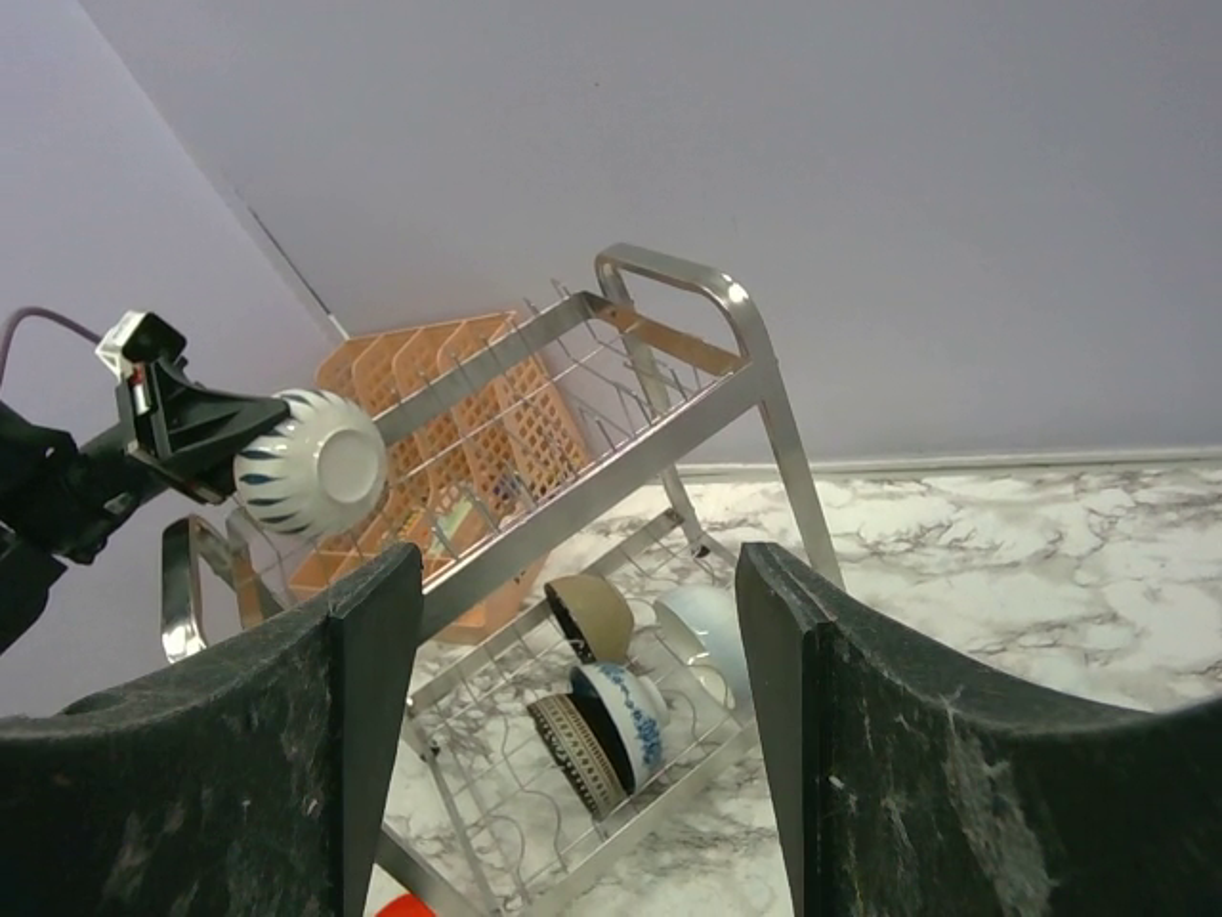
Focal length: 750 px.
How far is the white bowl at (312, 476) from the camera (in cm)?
51.7
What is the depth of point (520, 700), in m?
0.83
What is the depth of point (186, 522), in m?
0.51
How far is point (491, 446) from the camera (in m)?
1.02
